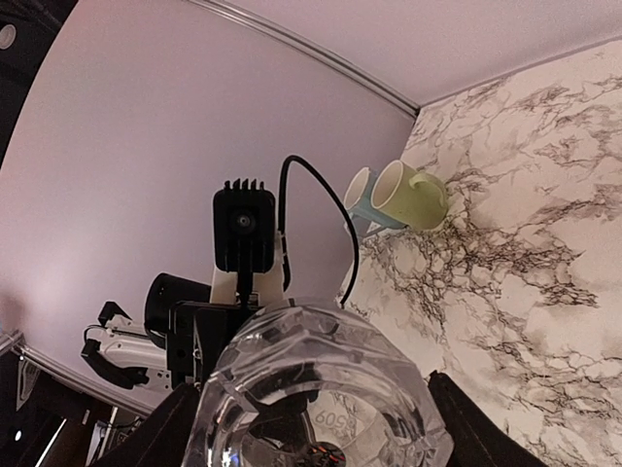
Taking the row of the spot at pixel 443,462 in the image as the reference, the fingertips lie above it.
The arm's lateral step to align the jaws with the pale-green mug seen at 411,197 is 15.4 centimetres to the right.
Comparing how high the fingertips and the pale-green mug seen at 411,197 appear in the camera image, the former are lower.
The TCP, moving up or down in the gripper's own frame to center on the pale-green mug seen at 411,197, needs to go 6.8 centimetres down.
